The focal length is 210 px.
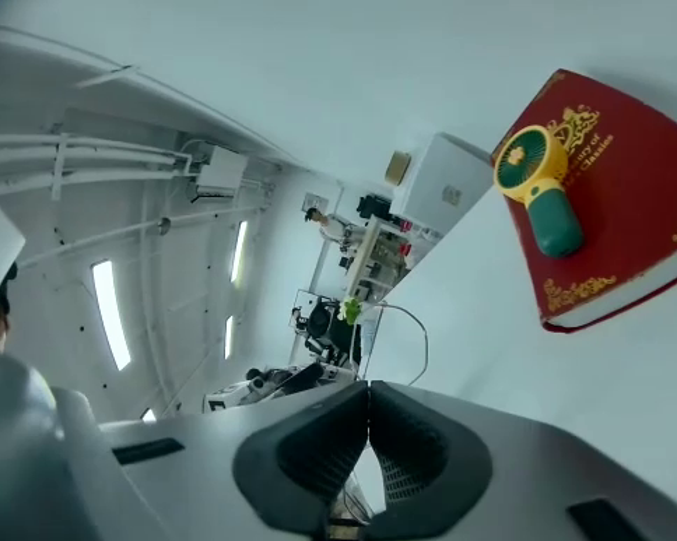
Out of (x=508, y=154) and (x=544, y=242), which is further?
(x=508, y=154)

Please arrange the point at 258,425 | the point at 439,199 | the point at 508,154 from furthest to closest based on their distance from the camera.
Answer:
the point at 439,199
the point at 508,154
the point at 258,425

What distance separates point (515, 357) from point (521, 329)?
35mm

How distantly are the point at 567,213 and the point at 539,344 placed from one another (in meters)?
0.145

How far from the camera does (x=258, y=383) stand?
1.060 feet

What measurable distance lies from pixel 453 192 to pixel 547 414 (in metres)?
0.638

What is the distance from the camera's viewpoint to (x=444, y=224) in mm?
622

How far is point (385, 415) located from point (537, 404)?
18.5 cm

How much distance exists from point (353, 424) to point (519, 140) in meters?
0.266

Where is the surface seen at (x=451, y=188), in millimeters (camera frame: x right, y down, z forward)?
(348, -268, 585)

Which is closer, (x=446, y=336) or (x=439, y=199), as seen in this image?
(x=446, y=336)

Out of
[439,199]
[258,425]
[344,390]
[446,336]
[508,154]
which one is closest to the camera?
[258,425]

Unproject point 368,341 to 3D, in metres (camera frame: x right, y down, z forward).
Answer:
(0.115, 0.285, 0.808)

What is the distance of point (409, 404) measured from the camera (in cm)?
7.6

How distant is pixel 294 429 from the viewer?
63 millimetres

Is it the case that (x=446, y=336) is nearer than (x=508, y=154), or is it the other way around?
(x=508, y=154)

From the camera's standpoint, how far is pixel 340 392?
0.092 meters

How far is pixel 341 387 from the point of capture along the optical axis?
0.096 metres

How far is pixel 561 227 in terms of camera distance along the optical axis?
10.2cm

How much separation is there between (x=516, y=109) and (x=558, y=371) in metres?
0.473

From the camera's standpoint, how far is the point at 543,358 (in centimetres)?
14.4

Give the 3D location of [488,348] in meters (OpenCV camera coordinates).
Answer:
(0.200, 0.107, 0.230)

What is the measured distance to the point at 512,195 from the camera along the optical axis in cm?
15.1
